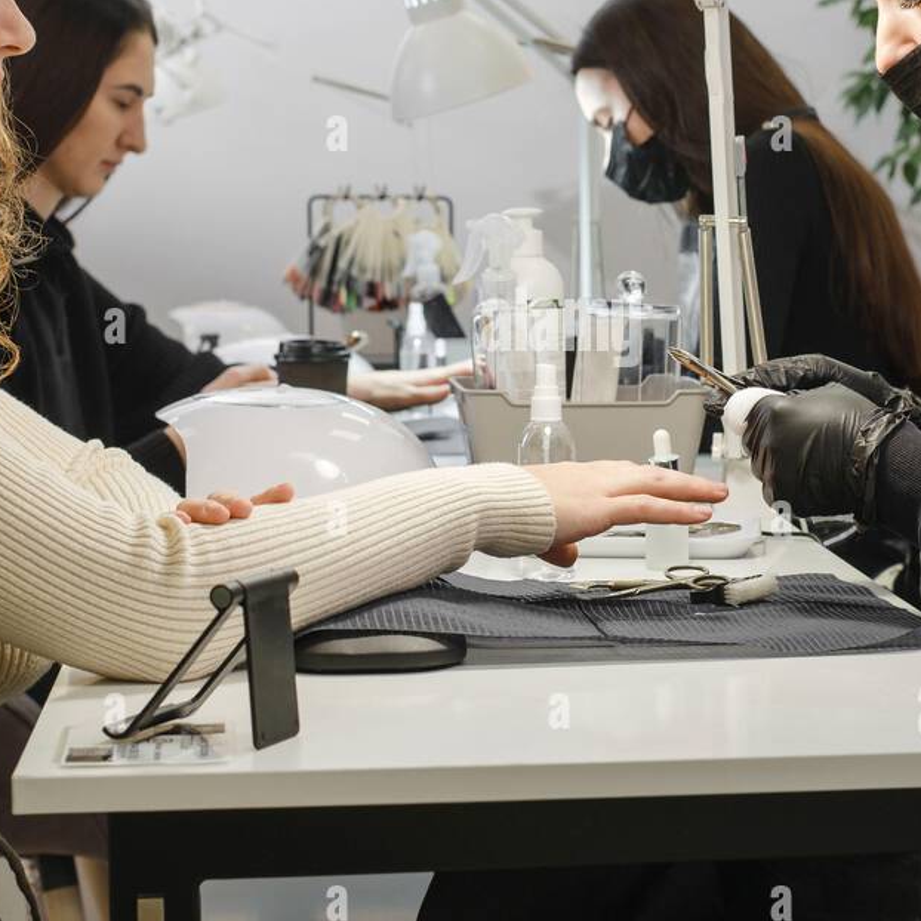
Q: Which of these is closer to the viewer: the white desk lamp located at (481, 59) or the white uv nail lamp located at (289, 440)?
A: The white uv nail lamp.
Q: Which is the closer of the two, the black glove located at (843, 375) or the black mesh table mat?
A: The black mesh table mat.
